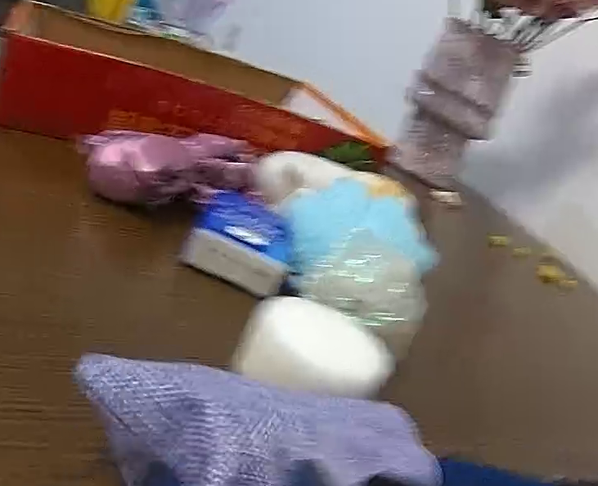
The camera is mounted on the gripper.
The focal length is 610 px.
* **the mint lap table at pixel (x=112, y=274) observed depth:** Not in frame.
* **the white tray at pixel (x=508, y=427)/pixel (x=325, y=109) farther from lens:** No white tray in this image.
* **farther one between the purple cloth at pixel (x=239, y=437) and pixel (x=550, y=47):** Pixel (x=550, y=47).
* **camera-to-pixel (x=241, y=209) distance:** 36.2 cm.
